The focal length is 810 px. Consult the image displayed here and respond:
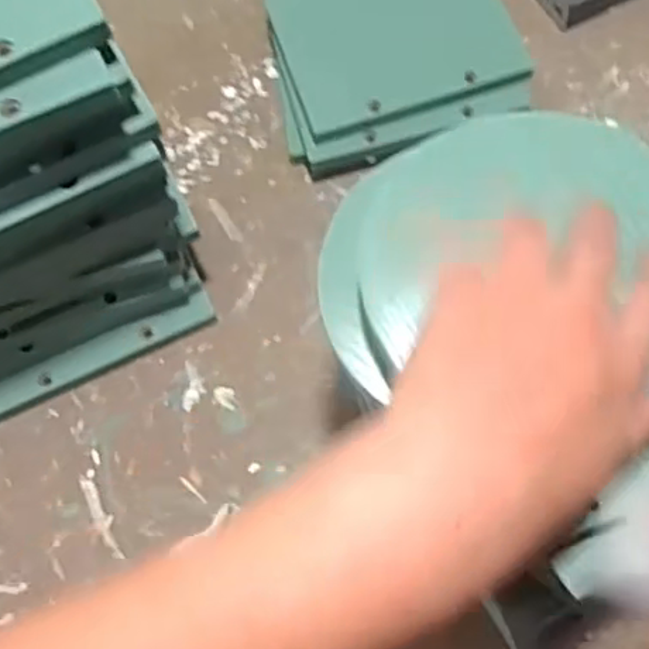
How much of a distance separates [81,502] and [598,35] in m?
0.47

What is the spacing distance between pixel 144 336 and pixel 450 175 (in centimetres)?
23.2

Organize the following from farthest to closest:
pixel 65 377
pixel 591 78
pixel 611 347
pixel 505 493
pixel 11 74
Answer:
pixel 591 78 → pixel 65 377 → pixel 11 74 → pixel 611 347 → pixel 505 493

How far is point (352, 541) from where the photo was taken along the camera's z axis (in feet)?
0.70

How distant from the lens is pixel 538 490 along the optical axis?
0.754 ft

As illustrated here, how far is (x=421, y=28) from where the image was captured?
1.749 ft

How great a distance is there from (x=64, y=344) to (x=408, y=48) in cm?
28.6

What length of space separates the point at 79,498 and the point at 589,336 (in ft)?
1.08

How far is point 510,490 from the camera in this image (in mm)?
225

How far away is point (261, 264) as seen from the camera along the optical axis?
522mm

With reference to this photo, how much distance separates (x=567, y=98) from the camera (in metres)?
0.55

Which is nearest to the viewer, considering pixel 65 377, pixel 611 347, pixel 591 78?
pixel 611 347

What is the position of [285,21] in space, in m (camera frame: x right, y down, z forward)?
(-0.024, -0.201, 0.544)

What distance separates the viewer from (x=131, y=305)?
0.49 m

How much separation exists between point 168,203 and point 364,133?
0.16 meters

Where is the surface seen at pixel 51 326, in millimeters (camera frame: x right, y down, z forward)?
(-157, 2, 482)

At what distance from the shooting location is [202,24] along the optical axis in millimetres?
600

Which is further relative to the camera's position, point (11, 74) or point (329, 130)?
point (329, 130)

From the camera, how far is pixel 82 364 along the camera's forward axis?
1.628ft

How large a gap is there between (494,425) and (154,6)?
49.7 cm

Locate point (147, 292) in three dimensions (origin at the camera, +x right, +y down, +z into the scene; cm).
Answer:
(-10.2, -1.8, 48.2)

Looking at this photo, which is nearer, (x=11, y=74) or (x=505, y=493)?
(x=505, y=493)

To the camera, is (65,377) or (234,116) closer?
(65,377)
